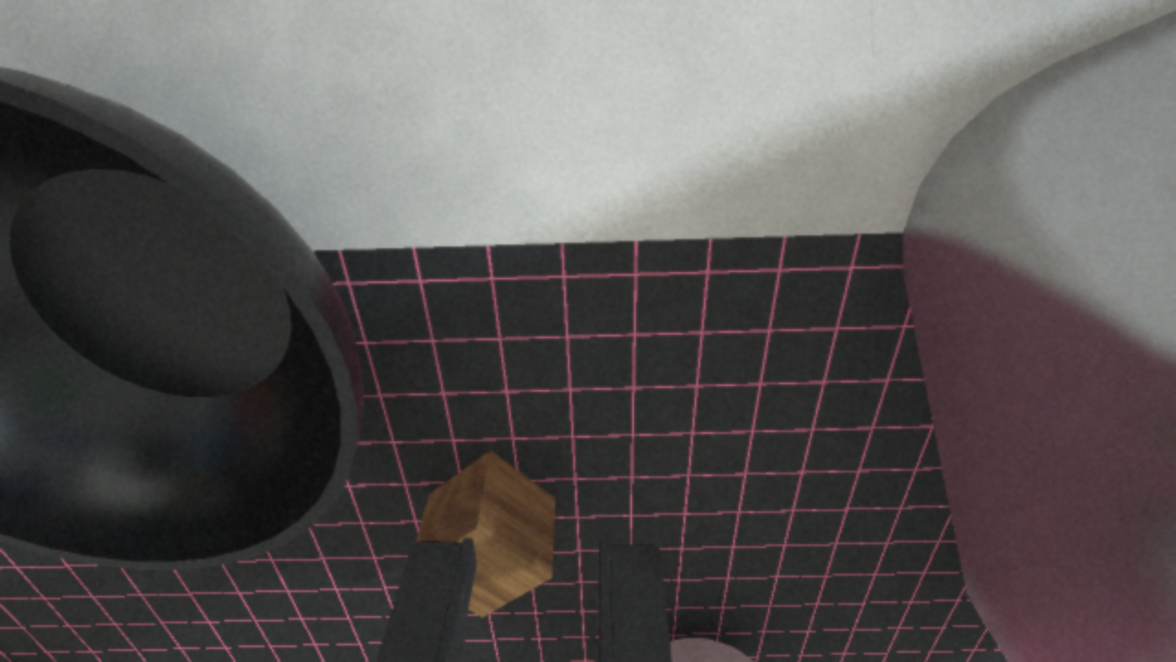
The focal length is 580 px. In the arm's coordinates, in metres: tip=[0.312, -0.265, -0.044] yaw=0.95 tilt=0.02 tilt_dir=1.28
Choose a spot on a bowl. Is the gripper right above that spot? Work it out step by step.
Bowl: at (157, 346)
Spot straight below the gripper: (544, 440)
Offset right in the image ≈ -0.092 m
Offset up in the image ≈ 0.034 m
Image right, in the arm's axes = (cos(yaw), sin(yaw)) = (cos(0.95), sin(0.95)) = (0.582, 0.813)
Image up, in the arm's axes = (-sin(yaw), cos(yaw)) = (-0.813, 0.582)
Move = offset right × image right + offset up × image up = -0.092 × (0.582, 0.813) + 0.034 × (-0.813, 0.582) = (-0.081, -0.055) m
New position = tip + move = (0.312, -0.265) + (-0.081, -0.055) = (0.231, -0.320) m
Length of the move = √((-0.081)² + (-0.055)²) = 0.098 m
Lined up (within 0.02 m)? 0.098 ≥ 0.02, so no
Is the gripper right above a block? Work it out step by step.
Block: at (497, 526)
Spot straight below the gripper: (544, 440)
Offset right in the image ≈ -0.011 m
Offset up in the image ≈ -0.008 m
Image right, in the arm's axes = (cos(yaw), sin(yaw)) = (cos(0.95), sin(0.95)) = (0.582, 0.813)
Image up, in the arm's axes = (-sin(yaw), cos(yaw)) = (-0.813, 0.582)
Move = offset right × image right + offset up × image up = -0.011 × (0.582, 0.813) + (-0.008) × (-0.813, 0.582) = (0.000, -0.014) m
New position = tip + move = (0.312, -0.265) + (0.000, -0.014) = (0.312, -0.279) m
Length of the move = √(0.000² + (-0.014)²) = 0.014 m
Lined up (within 0.02 m)? 0.014 < 0.02, so yes
